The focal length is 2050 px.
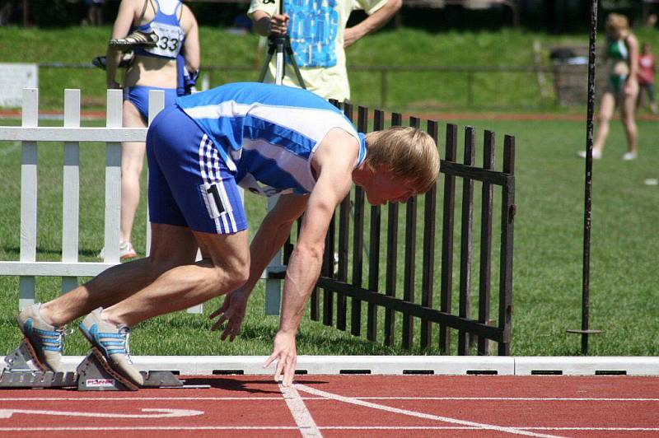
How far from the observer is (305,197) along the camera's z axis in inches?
371

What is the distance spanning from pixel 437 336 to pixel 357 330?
0.71 metres

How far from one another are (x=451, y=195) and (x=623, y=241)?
886 cm

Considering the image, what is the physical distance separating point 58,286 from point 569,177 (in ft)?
57.1

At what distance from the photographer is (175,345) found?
11.1 metres

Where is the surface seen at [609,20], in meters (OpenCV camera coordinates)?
(4.47, -3.18, 32.78)

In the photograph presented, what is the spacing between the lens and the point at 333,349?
11414 mm

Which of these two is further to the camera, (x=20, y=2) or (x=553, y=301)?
(x=20, y=2)

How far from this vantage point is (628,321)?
13.6 metres

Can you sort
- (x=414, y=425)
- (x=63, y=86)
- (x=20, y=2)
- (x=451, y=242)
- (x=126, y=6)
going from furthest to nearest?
(x=20, y=2) > (x=63, y=86) > (x=126, y=6) > (x=451, y=242) > (x=414, y=425)

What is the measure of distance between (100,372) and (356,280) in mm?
3280

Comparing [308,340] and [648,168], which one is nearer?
[308,340]

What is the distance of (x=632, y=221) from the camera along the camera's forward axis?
2237 centimetres

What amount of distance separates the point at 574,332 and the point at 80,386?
3.20 m

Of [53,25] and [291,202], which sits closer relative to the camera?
[291,202]

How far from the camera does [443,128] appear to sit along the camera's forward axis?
4359cm

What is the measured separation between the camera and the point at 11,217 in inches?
709

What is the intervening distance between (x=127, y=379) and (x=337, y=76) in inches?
214

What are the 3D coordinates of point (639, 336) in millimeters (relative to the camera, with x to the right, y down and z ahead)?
(1923, 728, 12711)

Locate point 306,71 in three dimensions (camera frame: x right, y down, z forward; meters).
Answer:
(-0.15, -1.01, 13.99)

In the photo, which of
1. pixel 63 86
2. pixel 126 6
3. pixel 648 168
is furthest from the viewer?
pixel 63 86

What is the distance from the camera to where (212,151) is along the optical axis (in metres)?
8.56

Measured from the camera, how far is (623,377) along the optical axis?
1038 cm
